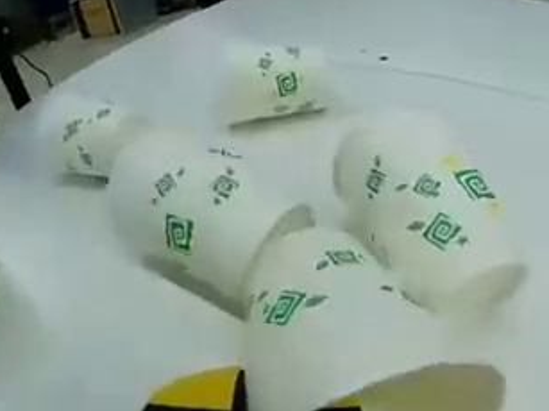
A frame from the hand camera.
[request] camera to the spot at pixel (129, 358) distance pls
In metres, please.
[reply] 0.163 m
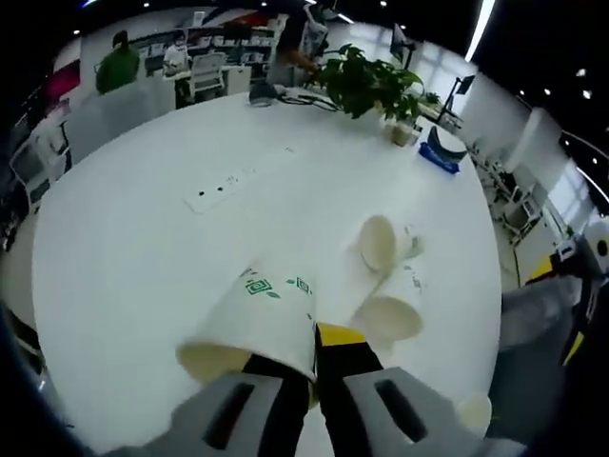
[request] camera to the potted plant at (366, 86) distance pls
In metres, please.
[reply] 0.464 m
